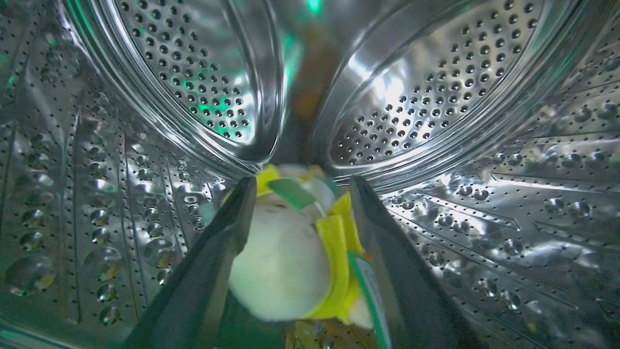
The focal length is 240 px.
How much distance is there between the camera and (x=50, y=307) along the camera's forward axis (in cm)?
9.8

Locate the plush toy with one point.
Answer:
(280, 267)
